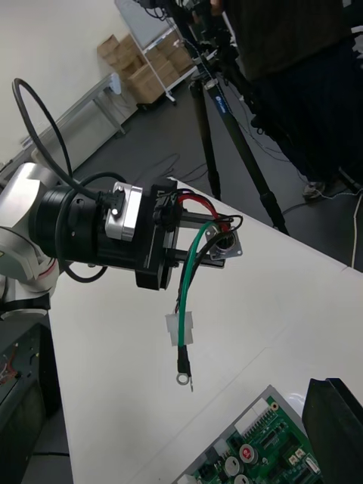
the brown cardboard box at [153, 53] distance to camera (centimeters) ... 439.5
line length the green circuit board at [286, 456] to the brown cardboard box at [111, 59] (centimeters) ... 530.3
